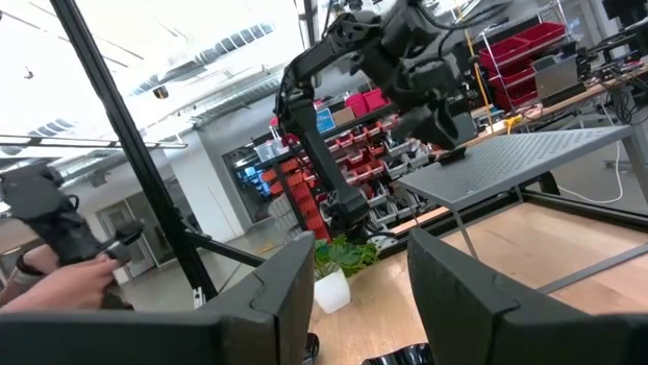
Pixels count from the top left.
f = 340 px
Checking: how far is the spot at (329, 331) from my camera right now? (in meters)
0.549 meters.
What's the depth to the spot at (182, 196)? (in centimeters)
498.4 centimeters.
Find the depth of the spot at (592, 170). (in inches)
111.0 inches.
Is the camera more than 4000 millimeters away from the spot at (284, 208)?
No.
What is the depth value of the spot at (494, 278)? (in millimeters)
70 millimeters.
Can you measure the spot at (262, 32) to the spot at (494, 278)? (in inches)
176.8 inches.
